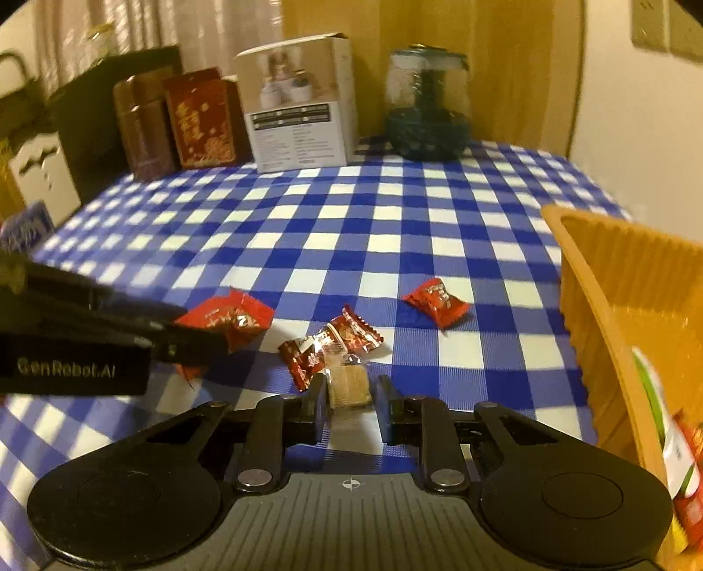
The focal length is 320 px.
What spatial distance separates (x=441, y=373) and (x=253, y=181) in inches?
13.91

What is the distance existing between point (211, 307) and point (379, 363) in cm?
9.9

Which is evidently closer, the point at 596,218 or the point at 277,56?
the point at 596,218

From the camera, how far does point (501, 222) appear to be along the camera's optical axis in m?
0.295

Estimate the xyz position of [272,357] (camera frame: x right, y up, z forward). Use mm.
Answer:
(-47, -32, 193)

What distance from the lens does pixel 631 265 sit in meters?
0.181

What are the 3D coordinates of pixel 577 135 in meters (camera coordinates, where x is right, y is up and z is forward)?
(0.401, 0.298, 0.421)

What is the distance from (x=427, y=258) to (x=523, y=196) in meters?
0.189

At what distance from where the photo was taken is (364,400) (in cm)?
15.0

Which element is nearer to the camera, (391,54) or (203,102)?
(391,54)

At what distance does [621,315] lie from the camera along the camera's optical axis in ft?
0.635

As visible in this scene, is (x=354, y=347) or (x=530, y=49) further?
(x=530, y=49)

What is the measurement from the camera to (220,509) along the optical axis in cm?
4.6

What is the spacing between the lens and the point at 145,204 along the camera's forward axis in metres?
0.393

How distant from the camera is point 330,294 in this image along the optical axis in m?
0.233

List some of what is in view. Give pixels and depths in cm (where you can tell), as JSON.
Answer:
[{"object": "clear-wrapped tan pastry", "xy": [349, 383]}, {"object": "brown tin", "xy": [140, 127], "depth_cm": 39.6}, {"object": "small red candy", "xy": [435, 304], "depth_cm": 19.6}, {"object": "orange tray", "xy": [588, 308]}]

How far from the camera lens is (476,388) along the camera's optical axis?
16.8 centimetres

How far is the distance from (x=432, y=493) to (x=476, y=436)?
0.106 ft
